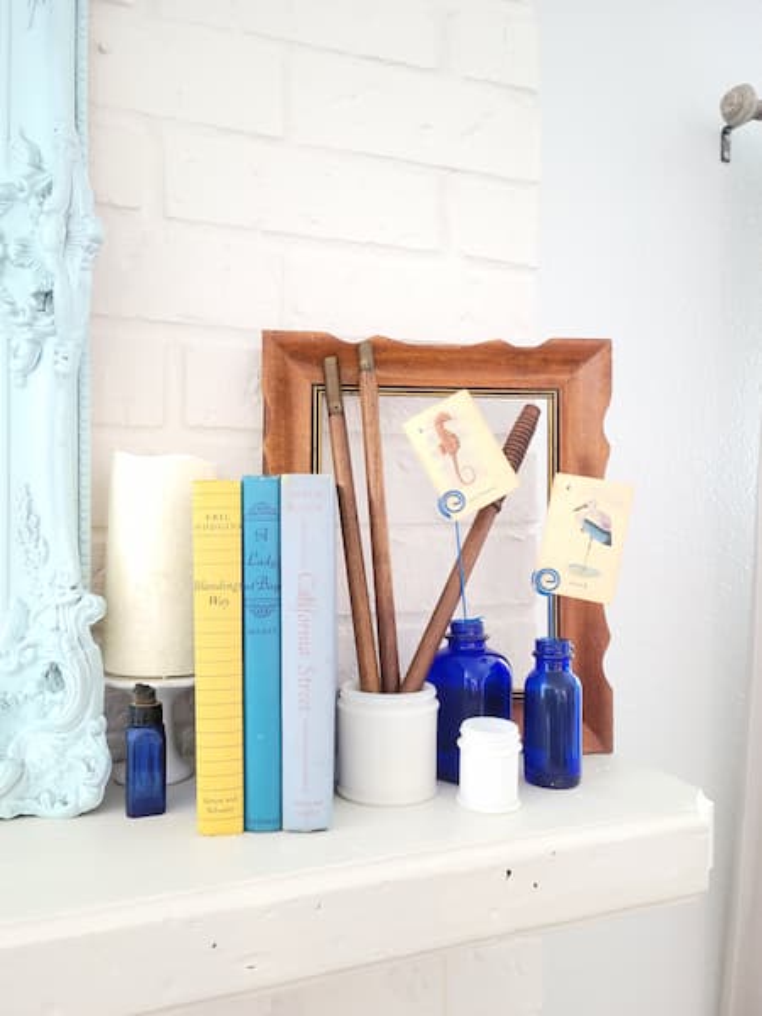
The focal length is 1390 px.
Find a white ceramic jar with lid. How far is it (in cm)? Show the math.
Location: (488, 764)
Edges: (488, 717), (490, 811)
Size in pixels = sqrt((490 - 488)^2 + (811 - 717)^2) = 94 px
Actual size: about 5.6 cm
Depth = focal length * actual size / size in pixels = 1390 * 5.6 / 94 = 82.8 cm
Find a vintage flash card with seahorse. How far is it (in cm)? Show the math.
Location: (461, 454)
Edges: (436, 403), (486, 503)
Size in pixels = sqrt((486 - 436)^2 + (503 - 403)^2) = 112 px
Actual size: about 7.0 cm
Depth = focal length * actual size / size in pixels = 1390 * 7.0 / 112 = 86.9 cm
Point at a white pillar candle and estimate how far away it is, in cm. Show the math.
Location: (151, 564)
Edges: (146, 676), (154, 456)
Size in pixels = sqrt((154 - 146)^2 + (676 - 456)^2) = 220 px
Actual size: about 13.2 cm
Depth = focal length * actual size / size in pixels = 1390 * 13.2 / 220 = 83.4 cm
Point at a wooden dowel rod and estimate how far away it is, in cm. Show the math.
Location: (378, 520)
Edges: (364, 344), (392, 690)
Size in pixels = sqrt((392 - 364)^2 + (690 - 344)^2) = 347 px
Actual size: about 21.7 cm
Depth = focal length * actual size / size in pixels = 1390 * 21.7 / 347 = 86.9 cm
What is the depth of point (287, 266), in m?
0.934
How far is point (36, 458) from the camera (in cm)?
82.4
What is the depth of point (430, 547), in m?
0.973
